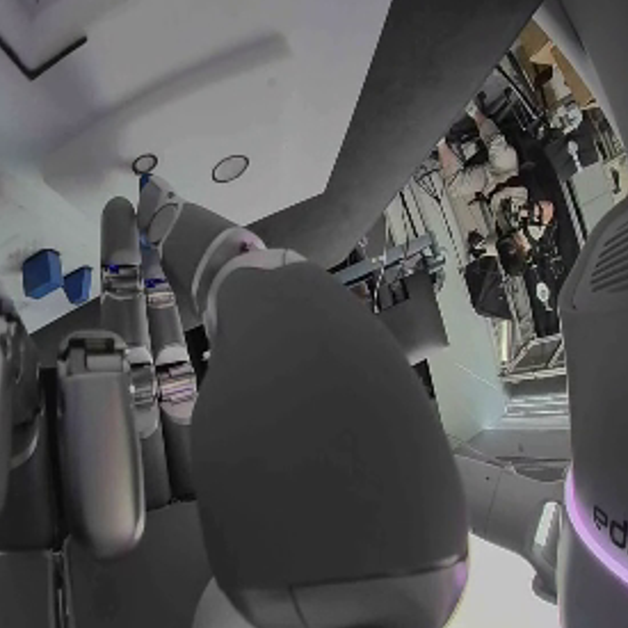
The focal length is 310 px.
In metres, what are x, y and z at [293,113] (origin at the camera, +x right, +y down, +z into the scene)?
(-0.007, -0.085, 0.152)

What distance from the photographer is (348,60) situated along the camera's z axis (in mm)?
135

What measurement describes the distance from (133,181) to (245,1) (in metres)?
0.084

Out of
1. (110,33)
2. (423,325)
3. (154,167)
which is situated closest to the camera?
(110,33)

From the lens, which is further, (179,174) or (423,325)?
(423,325)

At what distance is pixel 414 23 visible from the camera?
0.134 m

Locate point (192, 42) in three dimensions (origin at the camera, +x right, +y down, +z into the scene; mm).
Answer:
(-36, -77, 85)

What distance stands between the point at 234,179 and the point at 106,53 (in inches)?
4.25

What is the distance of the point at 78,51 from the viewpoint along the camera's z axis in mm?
62

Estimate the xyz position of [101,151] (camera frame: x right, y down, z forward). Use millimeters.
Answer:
(-82, -55, 96)

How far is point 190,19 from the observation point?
0.077 meters

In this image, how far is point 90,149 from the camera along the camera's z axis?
93 millimetres

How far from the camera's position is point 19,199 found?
0.087m

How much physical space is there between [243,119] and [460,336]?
11.402ft

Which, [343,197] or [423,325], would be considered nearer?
[343,197]

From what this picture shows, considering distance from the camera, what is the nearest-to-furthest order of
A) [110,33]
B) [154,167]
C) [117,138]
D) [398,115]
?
[110,33]
[117,138]
[154,167]
[398,115]

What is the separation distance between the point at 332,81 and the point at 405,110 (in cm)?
9.6

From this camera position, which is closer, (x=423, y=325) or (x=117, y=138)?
(x=117, y=138)

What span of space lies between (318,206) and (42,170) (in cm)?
25.9

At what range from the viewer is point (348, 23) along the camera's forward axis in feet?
0.372

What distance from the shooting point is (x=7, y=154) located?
69 mm

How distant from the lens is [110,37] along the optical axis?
6.5 centimetres

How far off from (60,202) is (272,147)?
4.67 inches
